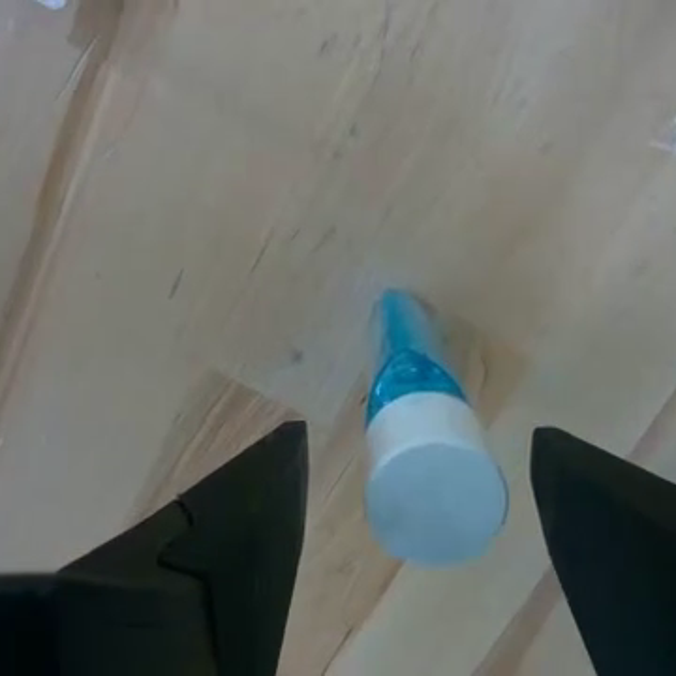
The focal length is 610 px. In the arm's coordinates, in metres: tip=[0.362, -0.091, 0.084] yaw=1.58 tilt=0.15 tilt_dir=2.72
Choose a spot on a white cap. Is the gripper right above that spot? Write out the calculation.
White cap: at (438, 487)
Spot straight below the gripper: (422, 451)
Error right in the picture ≈ -0.003 m
Error up in the picture ≈ 0.006 m (measured parallel to the ground, though from here the point appears below the landing spot)
Picture right, in the arm's axes = (cos(yaw), sin(yaw)) = (cos(1.58), sin(1.58)) = (-0.009, 1.000)
Picture up, in the arm's axes = (-sin(yaw), cos(yaw)) = (-1.000, -0.009)
Move = error right × picture right + error up × picture up = -0.003 × (-0.009, 1.000) + 0.006 × (-1.000, -0.009) = (-0.006, -0.003) m
Goal = tip + move = (0.362, -0.091) + (-0.006, -0.003) = (0.356, -0.094) m
Distance to move = √((-0.006)² + (-0.003)²) = 0.007 m
Lined up (within 0.02 m)? 0.007 < 0.02, so yes
